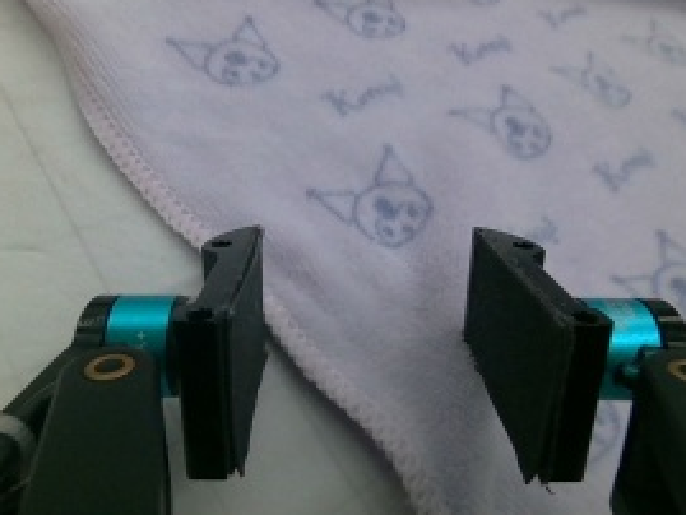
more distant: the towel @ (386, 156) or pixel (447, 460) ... towel @ (386, 156)
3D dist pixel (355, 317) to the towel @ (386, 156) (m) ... 0.050
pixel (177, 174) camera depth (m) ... 0.107
